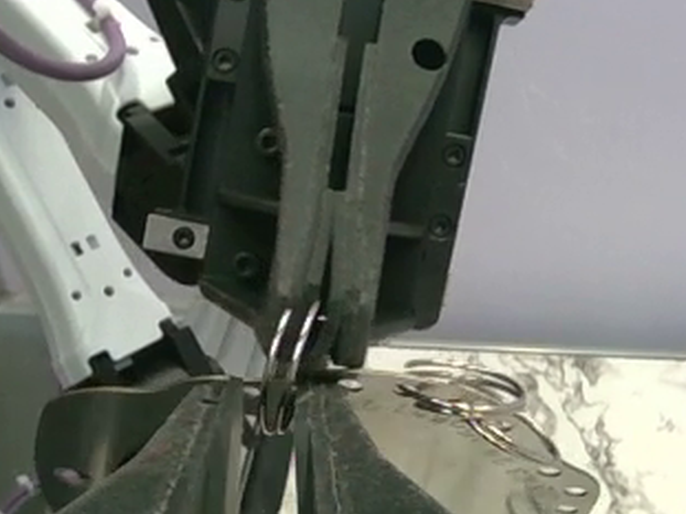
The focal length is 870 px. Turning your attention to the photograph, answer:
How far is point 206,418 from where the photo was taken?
0.12 meters

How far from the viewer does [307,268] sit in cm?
14.2

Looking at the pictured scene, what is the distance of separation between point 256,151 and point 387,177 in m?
0.05

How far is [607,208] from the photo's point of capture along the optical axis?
2.404ft

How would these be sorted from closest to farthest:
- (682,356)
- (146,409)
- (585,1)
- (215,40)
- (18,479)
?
(215,40)
(146,409)
(18,479)
(585,1)
(682,356)

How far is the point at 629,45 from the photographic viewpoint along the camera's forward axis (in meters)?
0.67

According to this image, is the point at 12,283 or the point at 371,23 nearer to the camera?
the point at 371,23

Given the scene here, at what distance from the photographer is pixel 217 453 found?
4.29 inches

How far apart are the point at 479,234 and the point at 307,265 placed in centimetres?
62.5

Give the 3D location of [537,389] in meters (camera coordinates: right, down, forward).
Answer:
(0.154, 0.106, 0.692)

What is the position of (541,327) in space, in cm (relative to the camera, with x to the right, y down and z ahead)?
(17.9, 6.4, 79.3)

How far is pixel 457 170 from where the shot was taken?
21.7cm

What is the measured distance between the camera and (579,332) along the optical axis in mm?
790

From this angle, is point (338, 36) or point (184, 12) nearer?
point (338, 36)

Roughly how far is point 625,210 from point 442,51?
582mm

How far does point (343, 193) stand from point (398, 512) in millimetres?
81

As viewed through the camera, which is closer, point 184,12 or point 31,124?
point 184,12

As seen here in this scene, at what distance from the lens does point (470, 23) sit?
0.755 ft

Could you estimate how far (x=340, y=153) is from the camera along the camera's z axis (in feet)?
0.57

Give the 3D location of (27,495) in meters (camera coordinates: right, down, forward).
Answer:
(-0.221, 0.167, 0.589)

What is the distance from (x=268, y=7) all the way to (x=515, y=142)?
549mm

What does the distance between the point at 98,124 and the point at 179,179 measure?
0.07m

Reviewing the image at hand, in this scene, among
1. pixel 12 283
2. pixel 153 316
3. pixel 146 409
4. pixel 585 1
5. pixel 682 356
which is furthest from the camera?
pixel 12 283
